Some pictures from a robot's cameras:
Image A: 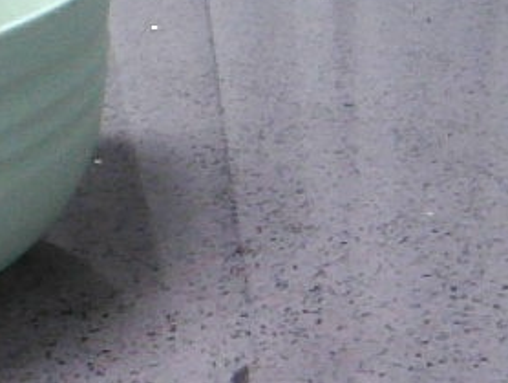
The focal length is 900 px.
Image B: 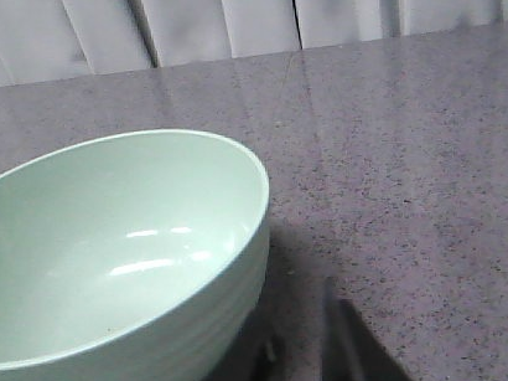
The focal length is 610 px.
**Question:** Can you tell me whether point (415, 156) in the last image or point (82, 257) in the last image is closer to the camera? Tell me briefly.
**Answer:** The closer one is point (82, 257) in the last image.

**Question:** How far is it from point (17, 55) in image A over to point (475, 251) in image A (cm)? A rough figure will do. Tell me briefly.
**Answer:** Somewhere around 16 cm.

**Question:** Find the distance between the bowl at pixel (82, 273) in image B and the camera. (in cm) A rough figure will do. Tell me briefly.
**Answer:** The depth is 41 cm.

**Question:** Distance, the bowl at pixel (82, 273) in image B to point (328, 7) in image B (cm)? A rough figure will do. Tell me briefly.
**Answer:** It's about 48 cm.

